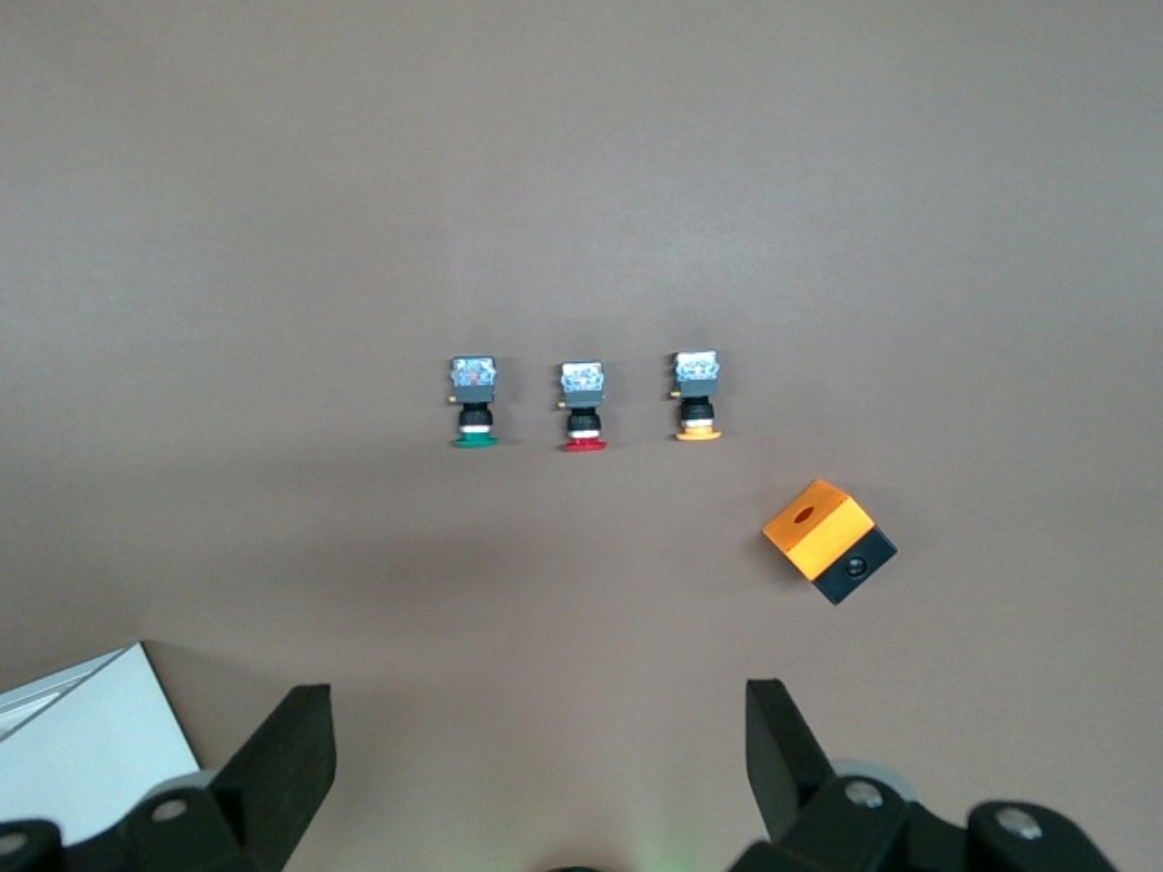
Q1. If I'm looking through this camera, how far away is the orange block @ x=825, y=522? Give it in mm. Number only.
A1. 576

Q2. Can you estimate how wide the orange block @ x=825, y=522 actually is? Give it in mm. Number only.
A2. 70

